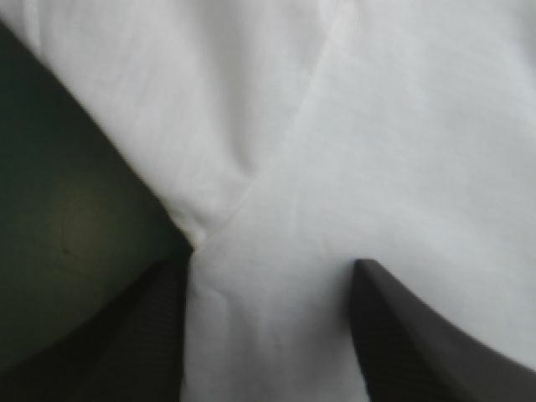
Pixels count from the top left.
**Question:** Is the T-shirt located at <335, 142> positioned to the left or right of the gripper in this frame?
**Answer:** right

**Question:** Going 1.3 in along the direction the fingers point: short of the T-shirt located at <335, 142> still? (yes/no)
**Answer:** no

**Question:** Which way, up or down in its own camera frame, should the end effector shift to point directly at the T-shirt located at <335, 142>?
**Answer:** up

